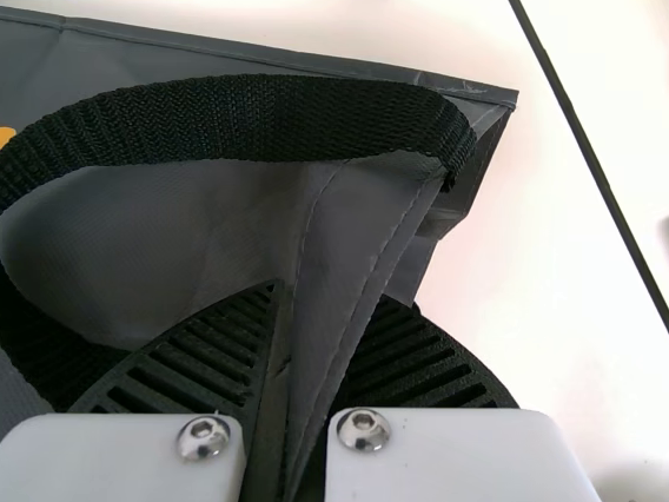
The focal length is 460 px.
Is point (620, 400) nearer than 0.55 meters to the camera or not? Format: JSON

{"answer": true}

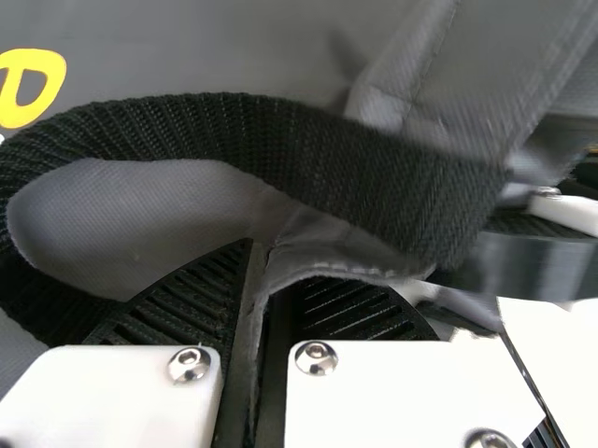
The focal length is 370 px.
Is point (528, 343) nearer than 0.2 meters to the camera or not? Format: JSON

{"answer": false}

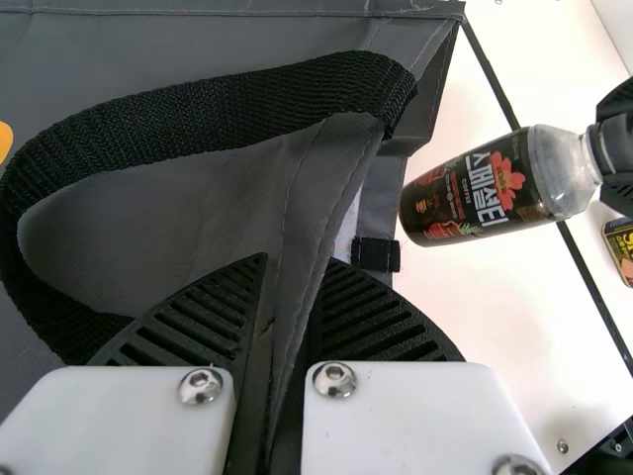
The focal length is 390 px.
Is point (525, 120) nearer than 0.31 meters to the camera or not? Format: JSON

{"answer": false}

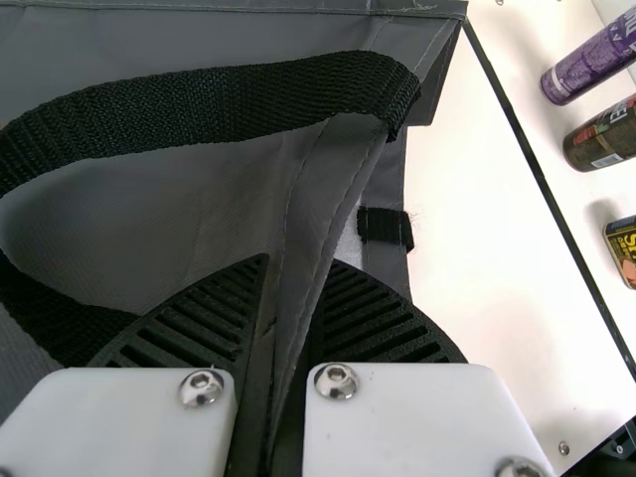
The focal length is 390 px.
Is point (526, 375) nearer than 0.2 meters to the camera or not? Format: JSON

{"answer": false}

